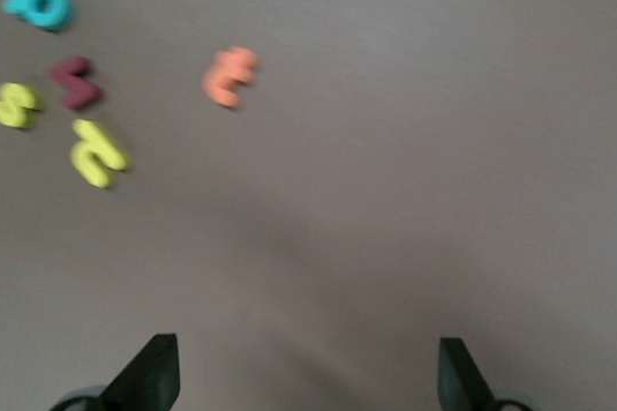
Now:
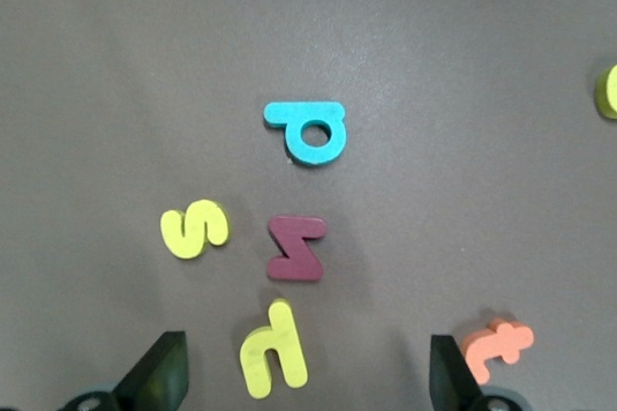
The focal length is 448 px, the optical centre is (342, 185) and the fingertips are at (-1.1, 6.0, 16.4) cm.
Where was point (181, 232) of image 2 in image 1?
[8, 111]
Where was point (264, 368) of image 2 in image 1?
[94, 166]
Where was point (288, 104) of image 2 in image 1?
out of view
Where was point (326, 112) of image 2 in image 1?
out of view
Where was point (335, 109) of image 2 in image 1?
out of view
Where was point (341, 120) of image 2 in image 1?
out of view
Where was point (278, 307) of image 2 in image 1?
[80, 124]
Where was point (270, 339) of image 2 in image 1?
[88, 147]
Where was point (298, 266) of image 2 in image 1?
[79, 93]
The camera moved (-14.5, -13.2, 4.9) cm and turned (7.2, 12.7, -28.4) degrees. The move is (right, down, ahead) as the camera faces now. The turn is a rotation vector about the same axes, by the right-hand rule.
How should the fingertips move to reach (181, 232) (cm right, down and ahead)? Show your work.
Match in image 1: (8, 111)
Lens distortion: small
Corrected for the turn = (8, 111) rotated by (-7.2, -12.7, 28.4) degrees = (-75, -43)
Disparity in y = -43 − 232 = -275 px
Pixels from centre = -43 − 185 = -228 px
Depth = (focal length × move down − pixels from centre × move ahead) / disparity = (448 × (-13.2) − (-228) × 4.9) / (-275) = (-5913.6 − (-1117.2)) / (-275) = -4796.4 / (-275) = 17.4 cm
Right of the camera = (x − centre x) × depth / focal length = (181 − 342) × 17.4 / 448 = -6.3 cm
Down from the camera = (y − centre y) × depth / focal length = (232 − 185) × 17.4 / 448 = 1.8 cm
From the fingertips = (right, down, depth) − fingertips = (-6.3, 1.8, 17.4) − (-1.1, 6.0, 16.4) = (-5.2, -4.2, 1.0) cm
Between the fingers? no
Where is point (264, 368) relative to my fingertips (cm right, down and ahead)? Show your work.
Match in image 1: (94, 166)
Lens distortion: small
Corrected for the turn = (94, 166) rotated by (-7.2, -12.7, 28.4) degrees = (-14, 63)
Disparity in y = 63 − 368 = -305 px
Pixels from centre = 63 − 185 = -122 px
Depth = (focal length × move down − pixels from centre × move ahead) / disparity = (448 × (-13.2) − (-122) × 4.9) / (-305) = (-5913.6 − (-597.8)) / (-305) = -5315.8 / (-305) = 17.4 cm
Right of the camera = (x − centre x) × depth / focal length = (264 − 342) × 17.4 / 448 = -3.0 cm
Down from the camera = (y − centre y) × depth / focal length = (368 − 185) × 17.4 / 448 = 7.1 cm
From the fingertips = (right, down, depth) − fingertips = (-3.0, 7.1, 17.4) − (-1.1, 6.0, 16.4) = (-1.9, 1.1, 1.0) cm
Between the fingers? maybe
